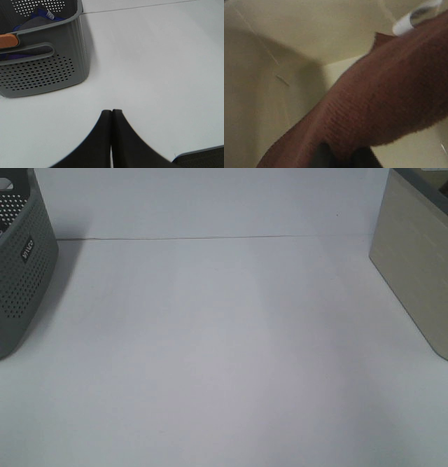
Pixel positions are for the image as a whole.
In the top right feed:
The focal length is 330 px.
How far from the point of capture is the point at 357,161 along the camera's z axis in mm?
100

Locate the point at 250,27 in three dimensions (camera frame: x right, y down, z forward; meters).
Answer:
(-0.076, -0.050, 0.294)

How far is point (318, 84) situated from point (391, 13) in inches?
5.57

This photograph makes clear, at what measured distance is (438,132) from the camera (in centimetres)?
40.5

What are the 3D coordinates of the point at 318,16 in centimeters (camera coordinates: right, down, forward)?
(-1.6, -6.3, 30.9)

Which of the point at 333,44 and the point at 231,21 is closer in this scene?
the point at 231,21

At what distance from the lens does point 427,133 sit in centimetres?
40.7

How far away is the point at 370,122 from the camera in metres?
0.10

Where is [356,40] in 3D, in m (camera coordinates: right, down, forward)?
(0.024, -0.050, 0.384)

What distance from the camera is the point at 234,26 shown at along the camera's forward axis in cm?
27.8

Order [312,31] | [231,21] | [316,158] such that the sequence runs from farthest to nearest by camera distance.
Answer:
[312,31]
[231,21]
[316,158]

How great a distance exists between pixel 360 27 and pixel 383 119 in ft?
0.84

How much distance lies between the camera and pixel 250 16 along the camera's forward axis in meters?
0.28

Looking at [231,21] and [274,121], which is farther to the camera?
[274,121]

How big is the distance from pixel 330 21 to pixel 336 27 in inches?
0.67

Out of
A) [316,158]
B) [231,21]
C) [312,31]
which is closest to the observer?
[316,158]

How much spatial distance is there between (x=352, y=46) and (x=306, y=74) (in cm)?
7.4

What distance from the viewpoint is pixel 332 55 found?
40.8 cm

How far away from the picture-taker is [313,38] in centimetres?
34.9

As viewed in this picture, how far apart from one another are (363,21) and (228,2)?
13.9cm

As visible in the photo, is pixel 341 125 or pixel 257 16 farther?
pixel 257 16

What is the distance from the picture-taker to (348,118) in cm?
10.7

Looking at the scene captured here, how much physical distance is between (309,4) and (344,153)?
202 mm
